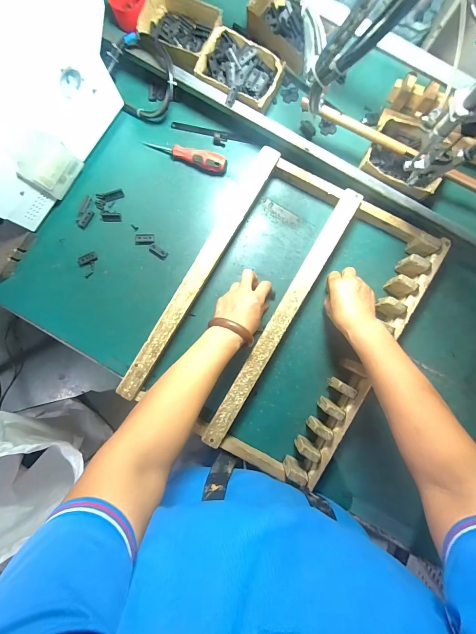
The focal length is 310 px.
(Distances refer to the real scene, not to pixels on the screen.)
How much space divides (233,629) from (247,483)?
0.269m

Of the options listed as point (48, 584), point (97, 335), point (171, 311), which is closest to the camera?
point (48, 584)

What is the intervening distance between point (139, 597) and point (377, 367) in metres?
0.347

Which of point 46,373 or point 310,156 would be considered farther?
point 46,373

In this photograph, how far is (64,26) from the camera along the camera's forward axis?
1.390 ft

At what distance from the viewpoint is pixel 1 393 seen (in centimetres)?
145.3

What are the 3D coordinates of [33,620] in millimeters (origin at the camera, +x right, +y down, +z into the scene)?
(-115, 172, 173)

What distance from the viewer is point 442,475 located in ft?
1.034

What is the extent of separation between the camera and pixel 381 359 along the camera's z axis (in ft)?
1.349

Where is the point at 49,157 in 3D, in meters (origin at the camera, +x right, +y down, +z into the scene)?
(-0.309, -0.262, 0.503)

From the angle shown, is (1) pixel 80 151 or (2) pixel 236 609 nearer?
(2) pixel 236 609

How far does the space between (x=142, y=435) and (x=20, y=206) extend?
45.9 centimetres

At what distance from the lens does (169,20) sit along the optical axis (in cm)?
59.1

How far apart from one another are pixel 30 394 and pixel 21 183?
49.56 inches

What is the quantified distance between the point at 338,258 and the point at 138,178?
1.363 feet

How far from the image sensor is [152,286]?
23.08 inches

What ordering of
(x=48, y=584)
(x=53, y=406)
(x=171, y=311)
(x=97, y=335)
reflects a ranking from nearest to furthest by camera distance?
(x=48, y=584) < (x=171, y=311) < (x=97, y=335) < (x=53, y=406)

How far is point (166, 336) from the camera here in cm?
53.1

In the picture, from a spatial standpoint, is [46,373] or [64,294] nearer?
[64,294]

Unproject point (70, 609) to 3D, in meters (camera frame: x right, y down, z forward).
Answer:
(-0.098, 0.172, 0.180)

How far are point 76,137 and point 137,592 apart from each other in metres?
0.637

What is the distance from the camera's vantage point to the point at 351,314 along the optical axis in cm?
46.7

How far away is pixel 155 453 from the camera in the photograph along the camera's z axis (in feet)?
1.051
